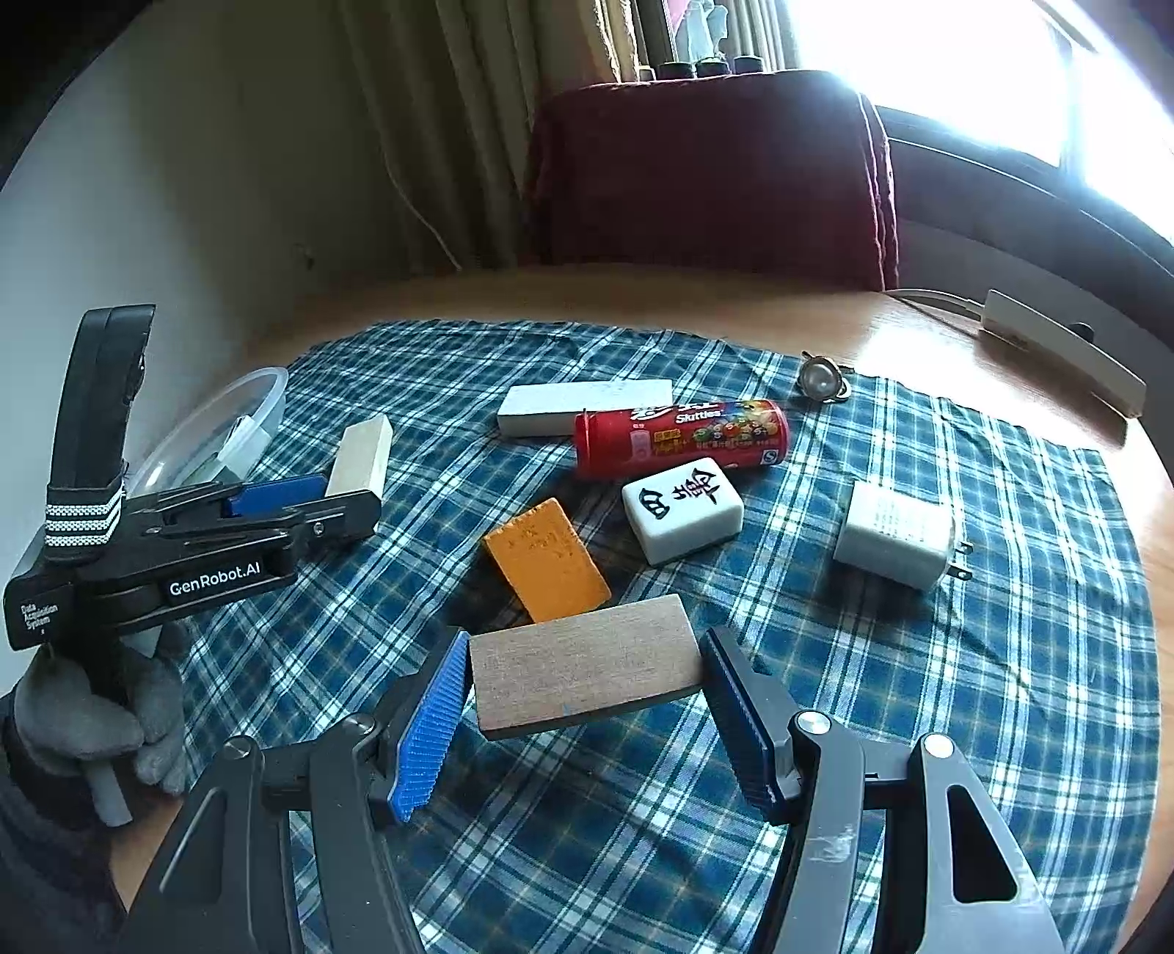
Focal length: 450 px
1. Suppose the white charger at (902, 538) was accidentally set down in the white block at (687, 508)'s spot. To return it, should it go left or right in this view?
right
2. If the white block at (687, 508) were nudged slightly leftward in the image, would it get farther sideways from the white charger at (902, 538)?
yes
